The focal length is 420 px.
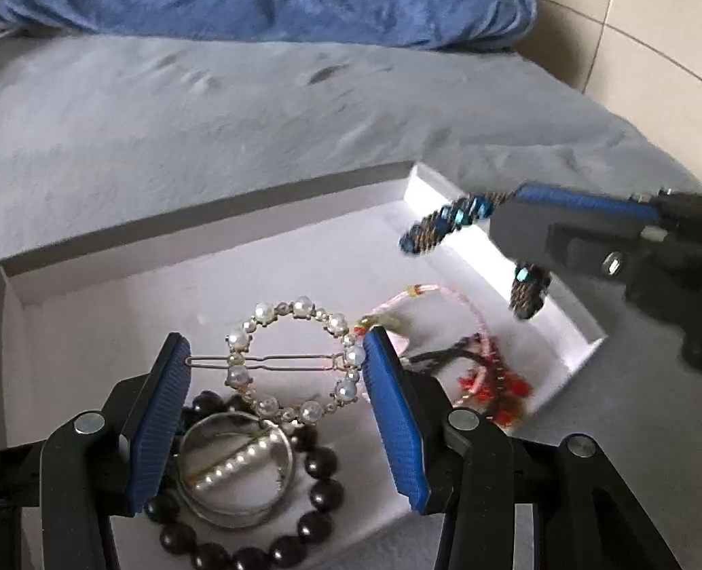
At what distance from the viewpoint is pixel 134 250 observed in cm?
21.2

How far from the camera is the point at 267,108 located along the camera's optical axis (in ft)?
1.368

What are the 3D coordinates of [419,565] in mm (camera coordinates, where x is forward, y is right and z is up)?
(148, 34, -119)

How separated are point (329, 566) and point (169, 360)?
11.3 cm

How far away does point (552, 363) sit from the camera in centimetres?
23.6

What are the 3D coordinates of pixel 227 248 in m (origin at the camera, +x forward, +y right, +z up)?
(0.250, -0.076, 0.022)

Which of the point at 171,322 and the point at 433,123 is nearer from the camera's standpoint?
the point at 171,322

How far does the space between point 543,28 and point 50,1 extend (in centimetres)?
166.6

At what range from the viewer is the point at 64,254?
0.613ft

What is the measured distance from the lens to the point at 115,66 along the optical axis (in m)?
0.468

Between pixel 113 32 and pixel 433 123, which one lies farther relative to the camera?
pixel 113 32

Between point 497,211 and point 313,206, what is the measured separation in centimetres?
17.3

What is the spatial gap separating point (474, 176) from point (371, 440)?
29.1 cm

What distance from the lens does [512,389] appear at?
0.208 m

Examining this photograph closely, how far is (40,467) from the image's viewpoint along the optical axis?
5.7cm

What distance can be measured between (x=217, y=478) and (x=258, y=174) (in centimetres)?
24.6

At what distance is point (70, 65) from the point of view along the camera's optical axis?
45.7cm

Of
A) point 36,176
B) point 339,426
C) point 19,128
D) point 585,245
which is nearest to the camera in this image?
point 585,245

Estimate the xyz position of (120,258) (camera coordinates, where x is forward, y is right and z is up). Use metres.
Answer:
(0.210, -0.129, 0.013)

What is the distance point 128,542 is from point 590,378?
26.6cm

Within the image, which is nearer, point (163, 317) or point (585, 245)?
point (585, 245)

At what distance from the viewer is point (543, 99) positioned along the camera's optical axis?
0.660m

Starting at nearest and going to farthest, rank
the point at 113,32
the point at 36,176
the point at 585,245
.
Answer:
the point at 585,245 < the point at 36,176 < the point at 113,32
